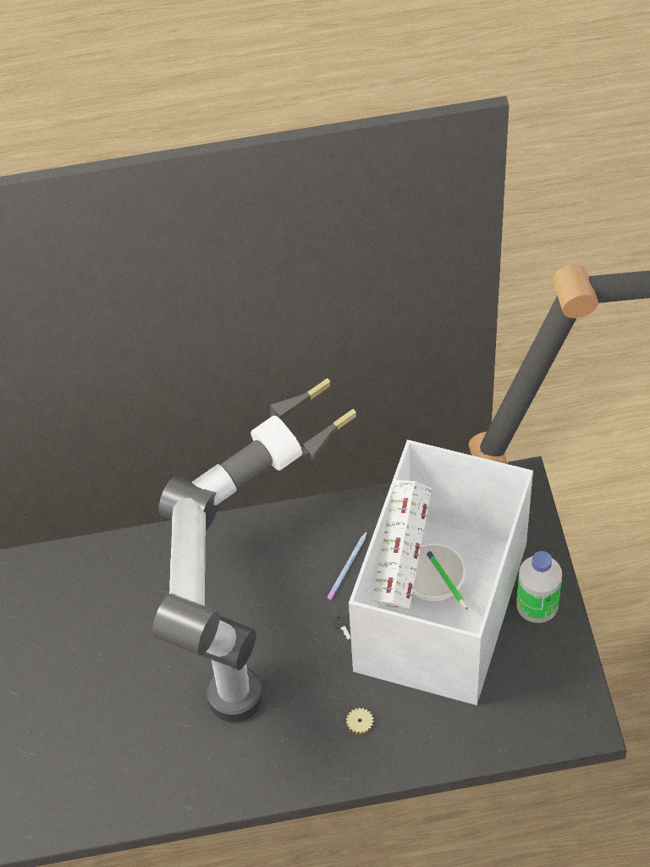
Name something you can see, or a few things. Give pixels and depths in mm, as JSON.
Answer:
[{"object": "key", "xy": [341, 625], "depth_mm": 3036}, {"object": "box", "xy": [401, 543], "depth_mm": 2885}]

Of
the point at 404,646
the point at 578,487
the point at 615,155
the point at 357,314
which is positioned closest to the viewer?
the point at 404,646

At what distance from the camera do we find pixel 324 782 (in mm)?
2891

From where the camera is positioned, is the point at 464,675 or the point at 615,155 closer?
the point at 464,675

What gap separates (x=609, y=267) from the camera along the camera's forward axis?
171.30 inches

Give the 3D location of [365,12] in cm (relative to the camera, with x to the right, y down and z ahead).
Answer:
(10.1, -106.2, 484.0)

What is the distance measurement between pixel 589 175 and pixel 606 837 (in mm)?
1643

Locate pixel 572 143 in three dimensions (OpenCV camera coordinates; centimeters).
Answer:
(58.9, -69.0, 456.5)

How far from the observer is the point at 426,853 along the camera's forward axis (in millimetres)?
3590

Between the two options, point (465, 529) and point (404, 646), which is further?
point (465, 529)

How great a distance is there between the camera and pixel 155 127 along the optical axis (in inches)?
183.03

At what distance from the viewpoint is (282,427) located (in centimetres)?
290.0

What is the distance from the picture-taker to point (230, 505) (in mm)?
3831

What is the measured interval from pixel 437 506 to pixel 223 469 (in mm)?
402

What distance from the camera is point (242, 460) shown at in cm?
288.6

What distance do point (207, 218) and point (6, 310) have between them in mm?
384

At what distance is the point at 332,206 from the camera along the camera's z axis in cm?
314.0

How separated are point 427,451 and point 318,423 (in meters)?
0.70
